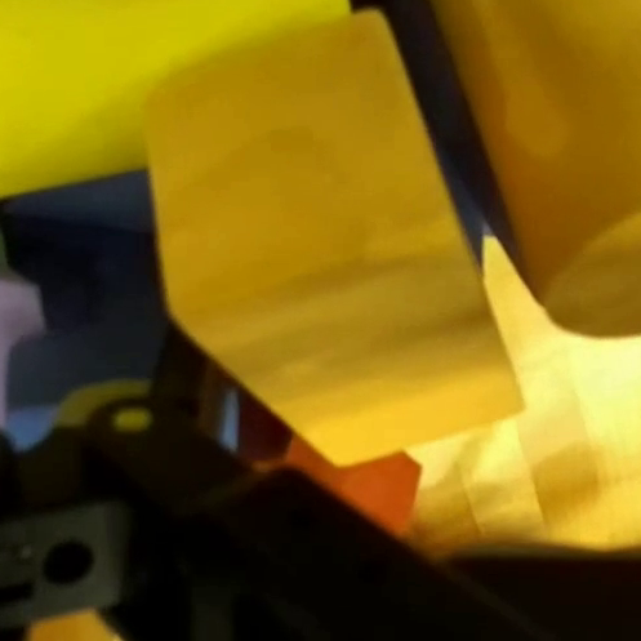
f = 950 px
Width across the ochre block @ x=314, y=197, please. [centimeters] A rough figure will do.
4
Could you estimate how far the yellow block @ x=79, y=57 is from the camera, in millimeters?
137
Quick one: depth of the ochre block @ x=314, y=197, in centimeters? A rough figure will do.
12
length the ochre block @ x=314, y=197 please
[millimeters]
70
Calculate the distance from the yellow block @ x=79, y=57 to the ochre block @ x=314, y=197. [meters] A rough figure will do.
0.04
